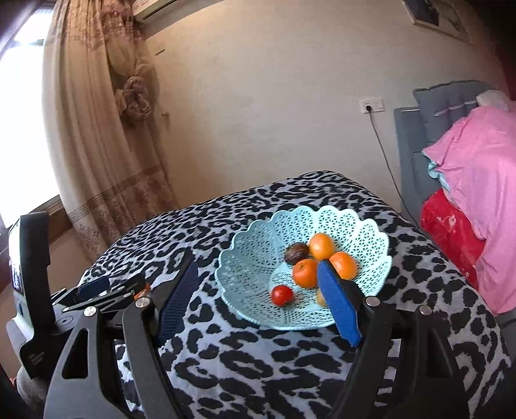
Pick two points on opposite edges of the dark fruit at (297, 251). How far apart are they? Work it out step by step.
Actual size ≈ 3.8 cm
Edge pixels: (284, 259), (307, 246)
Size in the image = √((307 - 284)² + (259 - 246)²) = 26 px
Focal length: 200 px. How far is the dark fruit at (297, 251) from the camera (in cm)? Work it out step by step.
Depth = focal length × actual size / size in the image = 200 × 3.8 / 26 = 29.2 cm
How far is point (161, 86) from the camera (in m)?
1.115
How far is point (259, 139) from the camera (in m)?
1.217
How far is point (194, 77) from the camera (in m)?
1.076
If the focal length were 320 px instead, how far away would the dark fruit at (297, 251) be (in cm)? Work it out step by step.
Depth = focal length × actual size / size in the image = 320 × 3.8 / 26 = 46.8 cm
